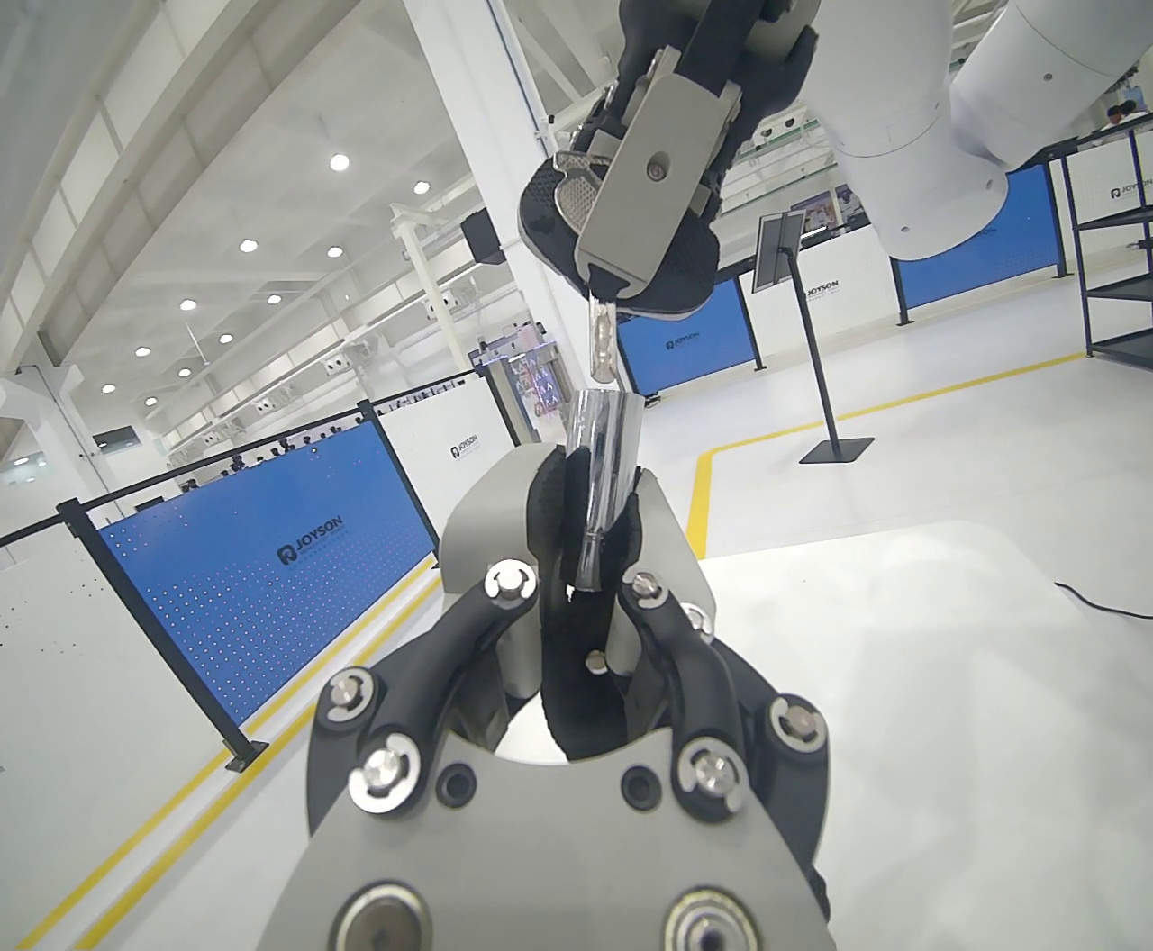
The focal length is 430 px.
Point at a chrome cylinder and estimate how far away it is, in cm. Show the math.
Position in the image: (606, 417)
Endpoints: (583, 590), (609, 390)
Apparent size = √((609 − 583)² + (590 − 390)²) = 202 px
Physical size ≈ 4.9 cm
Distance from the camera = focal length × physical size / apparent size = 430 × 4.9 / 202 = 10.4 cm
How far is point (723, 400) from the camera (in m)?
4.194
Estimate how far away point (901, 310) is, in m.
4.153
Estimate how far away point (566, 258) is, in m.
0.112
